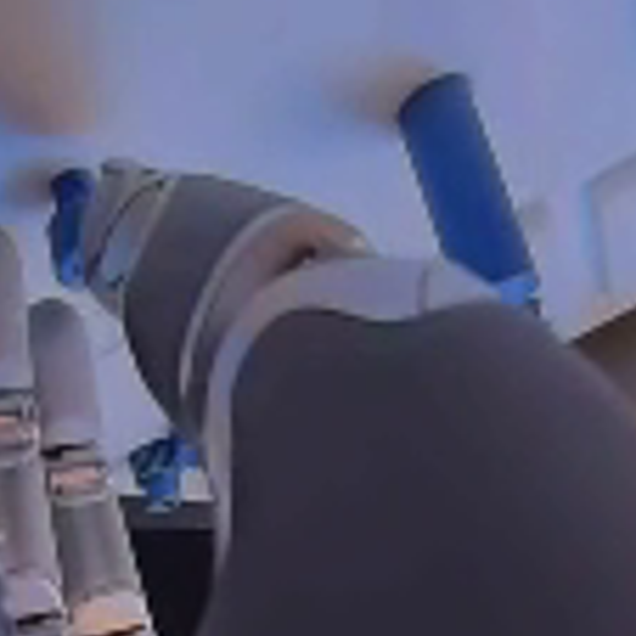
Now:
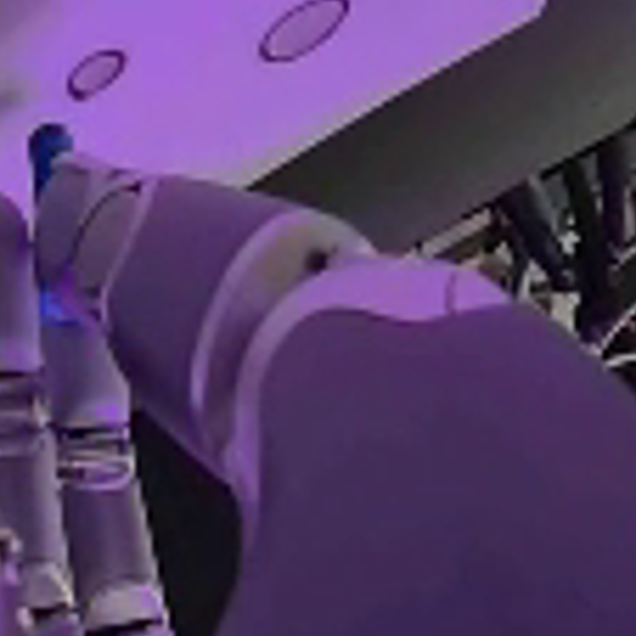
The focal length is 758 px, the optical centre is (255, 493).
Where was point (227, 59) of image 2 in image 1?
out of view
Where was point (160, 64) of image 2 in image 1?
out of view
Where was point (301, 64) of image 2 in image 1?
out of view
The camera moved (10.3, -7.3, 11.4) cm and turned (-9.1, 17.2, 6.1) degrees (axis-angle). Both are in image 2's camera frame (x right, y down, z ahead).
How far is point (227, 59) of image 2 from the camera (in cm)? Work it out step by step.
In image 1: out of view, so can't triangulate
Estimated depth ≈ 15.5 cm
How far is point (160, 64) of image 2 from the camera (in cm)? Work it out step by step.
In image 1: out of view, so can't triangulate
Estimated depth ≈ 14.2 cm
